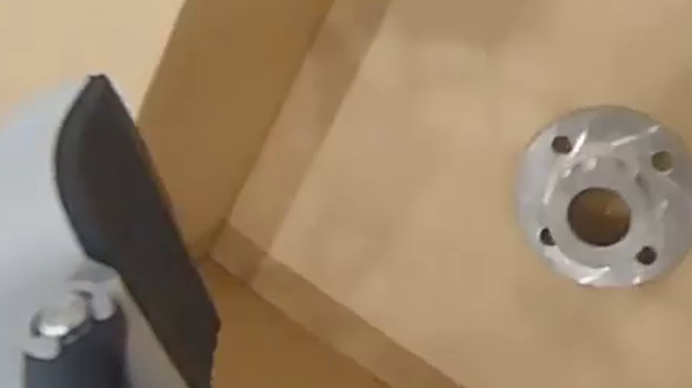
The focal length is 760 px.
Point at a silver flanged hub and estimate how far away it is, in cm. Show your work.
Pixel: (603, 185)
Opposite edges: (607, 107), (607, 285)
Size in pixels = 285 - 107 = 178 px
True size ≈ 5.6 cm
Depth = focal length · true size / size in pixels = 760 · 5.6 / 178 = 23.9 cm
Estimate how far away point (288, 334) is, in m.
0.262
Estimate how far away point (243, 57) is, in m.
0.225
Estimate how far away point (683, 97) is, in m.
0.227
